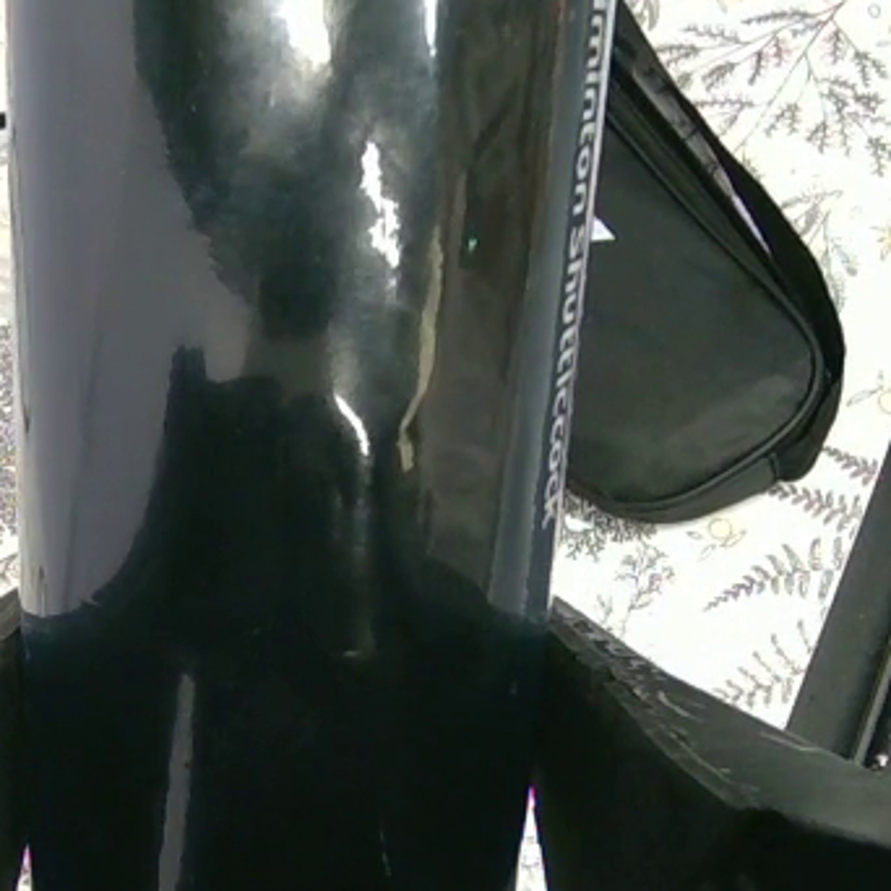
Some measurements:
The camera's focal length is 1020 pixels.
If the camera pans steadily, which direction, left or right, keeps the long black tube in view the longest? Answer in JSON.
Answer: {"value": "left"}
Which way should the black cover at 712,332 be pushed to move it toward the nearest side edge of the photo, left or right? Answer in JSON.
Answer: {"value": "right"}
